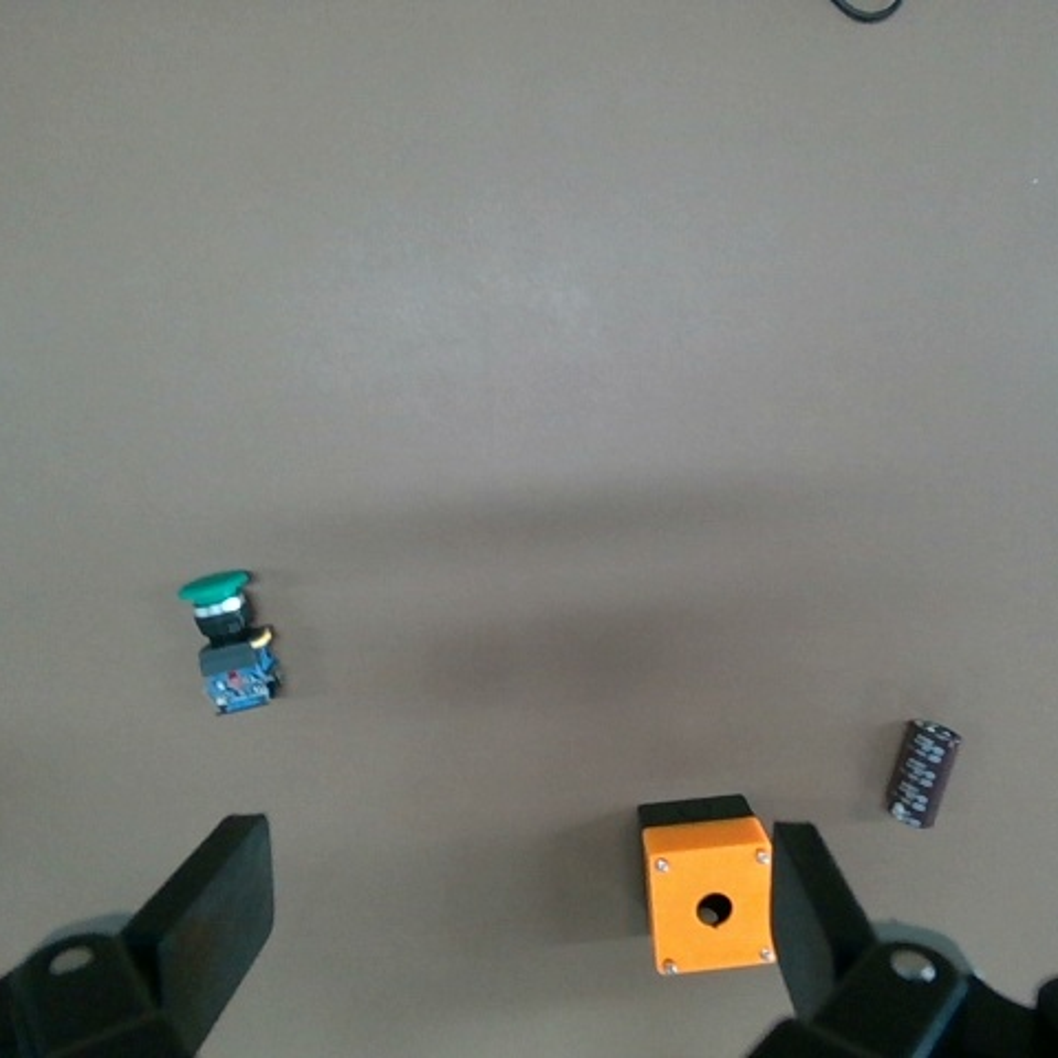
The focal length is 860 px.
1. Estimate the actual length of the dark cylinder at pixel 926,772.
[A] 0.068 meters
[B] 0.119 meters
[A]
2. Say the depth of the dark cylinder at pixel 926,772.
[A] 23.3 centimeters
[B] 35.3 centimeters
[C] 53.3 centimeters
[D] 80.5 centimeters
[C]
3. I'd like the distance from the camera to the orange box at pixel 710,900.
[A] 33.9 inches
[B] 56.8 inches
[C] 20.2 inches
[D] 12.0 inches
[C]
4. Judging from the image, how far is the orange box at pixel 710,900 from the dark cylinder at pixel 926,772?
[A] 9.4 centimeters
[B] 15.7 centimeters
[B]
